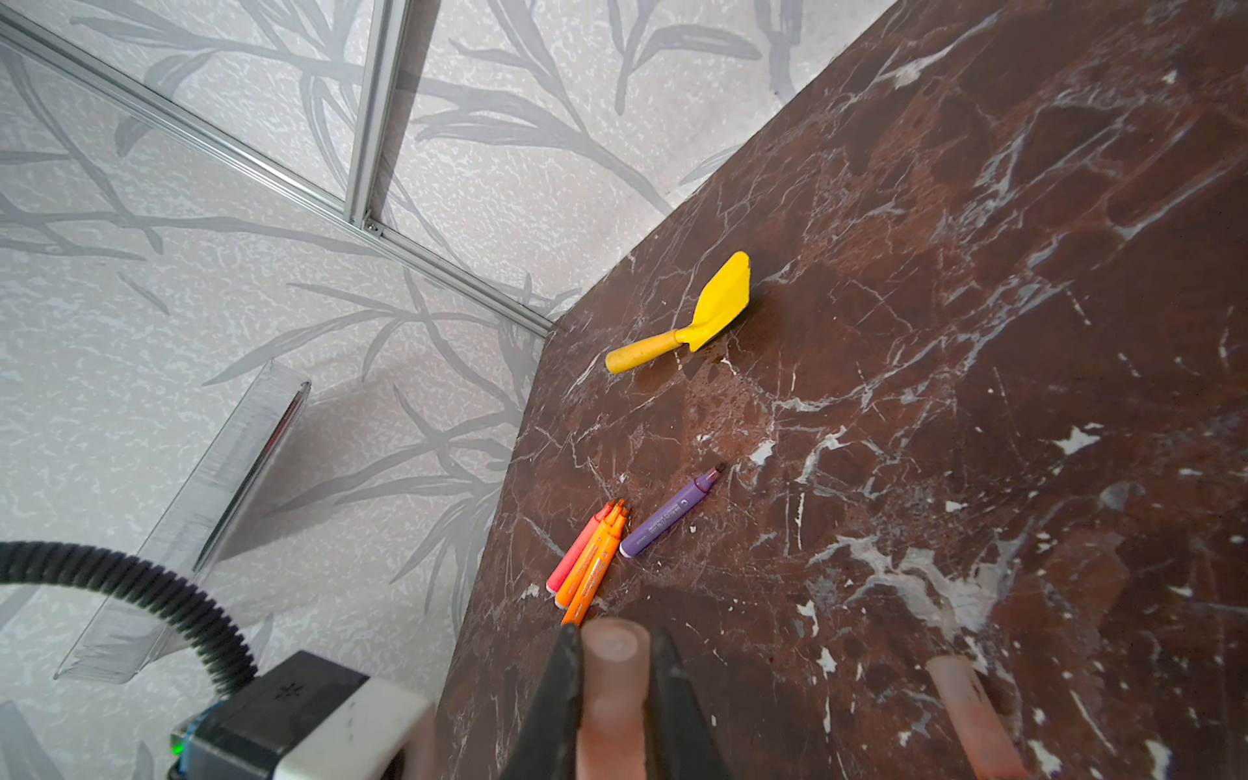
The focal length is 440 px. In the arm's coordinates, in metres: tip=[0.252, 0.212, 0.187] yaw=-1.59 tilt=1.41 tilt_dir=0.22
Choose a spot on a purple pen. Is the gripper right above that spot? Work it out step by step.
Purple pen: pixel (665, 517)
Where the gripper would land: (977, 741)
Offset right in the image ≈ -0.144 m
Offset up in the image ≈ 0.160 m
Image right, in the arm's axes = (cos(yaw), sin(yaw)) = (cos(-1.59), sin(-1.59)) = (-0.019, -1.000)
Image up, in the arm's axes = (-sin(yaw), cos(yaw)) = (1.000, -0.019)
Move = offset right × image right + offset up × image up = -0.144 × (-0.019, -1.000) + 0.160 × (1.000, -0.019) = (0.163, 0.141) m
Target = tip + move = (0.252, 0.212) + (0.163, 0.141) = (0.415, 0.353) m
Distance to move = √(0.163² + 0.141²) = 0.216 m
Lined up (within 0.02 m)? 0.216 ≥ 0.02, so no
